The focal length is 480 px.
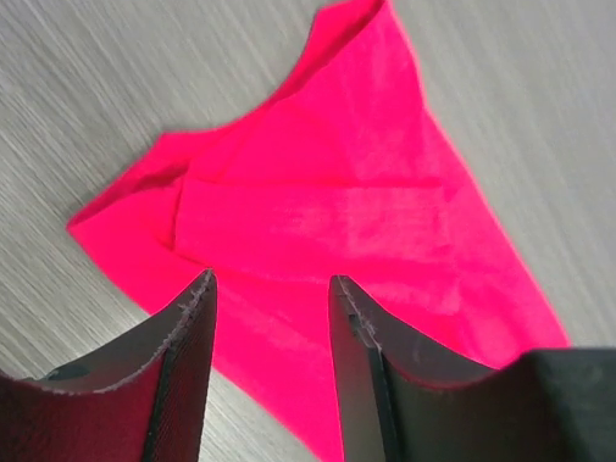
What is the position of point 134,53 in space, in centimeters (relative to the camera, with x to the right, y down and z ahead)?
(-10.1, -10.3, 27.1)

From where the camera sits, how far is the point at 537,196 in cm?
40.3

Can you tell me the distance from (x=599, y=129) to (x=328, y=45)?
0.266 meters

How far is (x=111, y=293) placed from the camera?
10.97 inches

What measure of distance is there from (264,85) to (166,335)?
9.38 inches

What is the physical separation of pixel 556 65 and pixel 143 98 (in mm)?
331

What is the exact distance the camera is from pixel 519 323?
0.398 meters

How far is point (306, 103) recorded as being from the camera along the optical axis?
0.313m

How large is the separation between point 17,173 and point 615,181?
47.3 centimetres

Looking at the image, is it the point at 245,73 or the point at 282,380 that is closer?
the point at 245,73

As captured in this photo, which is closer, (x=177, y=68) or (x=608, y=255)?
(x=177, y=68)

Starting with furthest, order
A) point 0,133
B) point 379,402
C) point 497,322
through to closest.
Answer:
point 497,322 > point 0,133 > point 379,402

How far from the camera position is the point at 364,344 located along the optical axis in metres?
0.091

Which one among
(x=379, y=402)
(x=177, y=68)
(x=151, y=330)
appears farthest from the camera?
(x=177, y=68)

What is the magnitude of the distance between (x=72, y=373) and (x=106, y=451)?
0.076ft

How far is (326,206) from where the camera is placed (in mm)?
323

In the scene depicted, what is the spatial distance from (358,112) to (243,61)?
0.274ft

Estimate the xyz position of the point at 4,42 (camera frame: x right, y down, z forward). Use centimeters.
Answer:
(-16.2, -10.1, 24.5)

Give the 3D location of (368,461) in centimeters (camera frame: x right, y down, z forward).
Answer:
(1.0, 3.9, 8.2)

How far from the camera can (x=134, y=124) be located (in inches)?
10.84

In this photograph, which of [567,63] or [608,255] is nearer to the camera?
[567,63]

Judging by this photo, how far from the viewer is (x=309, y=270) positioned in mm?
325

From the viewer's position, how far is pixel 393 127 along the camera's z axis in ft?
1.107
